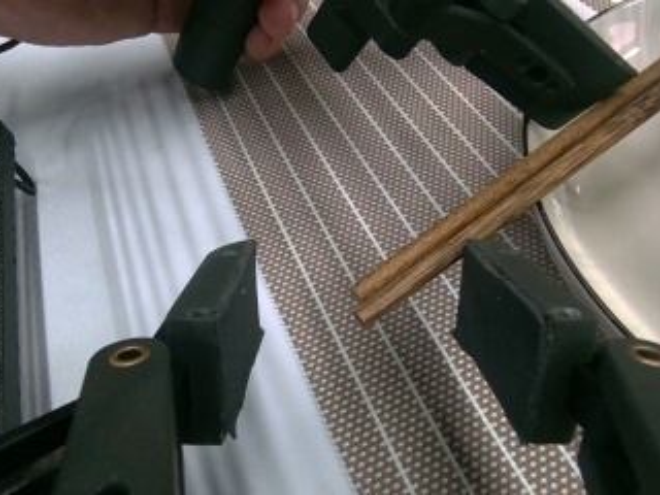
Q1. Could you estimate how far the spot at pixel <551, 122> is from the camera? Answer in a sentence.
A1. The depth of the spot at pixel <551, 122> is 12.6 cm.

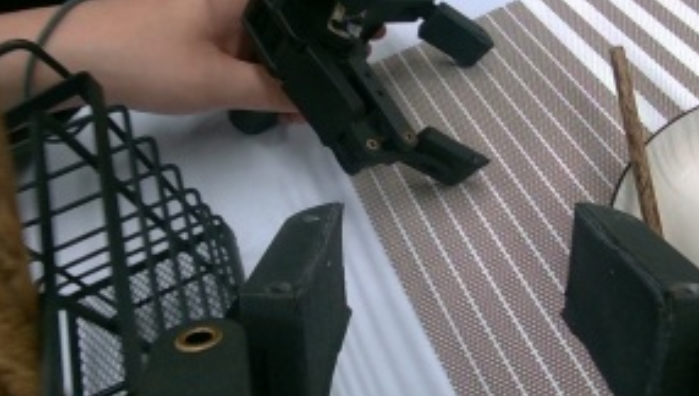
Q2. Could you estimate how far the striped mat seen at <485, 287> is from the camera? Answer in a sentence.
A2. The depth of the striped mat seen at <485, 287> is 23.9 cm.

